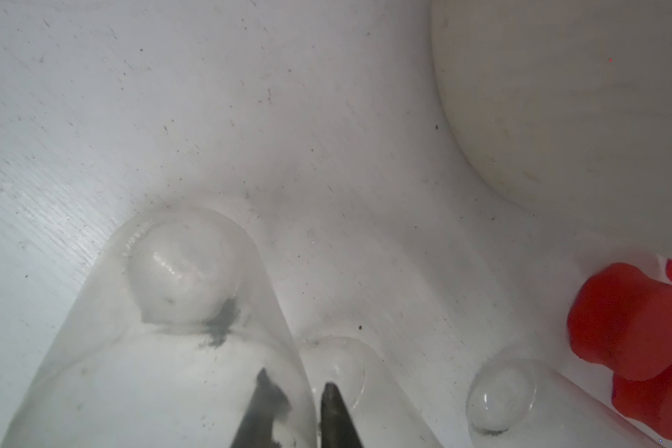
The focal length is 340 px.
Operator: Relative to the gripper, how far over to the left or right is the red cap located at 629,317?
A. 0.21 metres right
B. 0.21 metres left
Robot: A
Operator: How far forward until the jaws are level with the red cap located at 629,317?
A. 0.22 metres
B. 0.05 metres
C. 0.46 metres
D. 0.10 metres
Robot: D
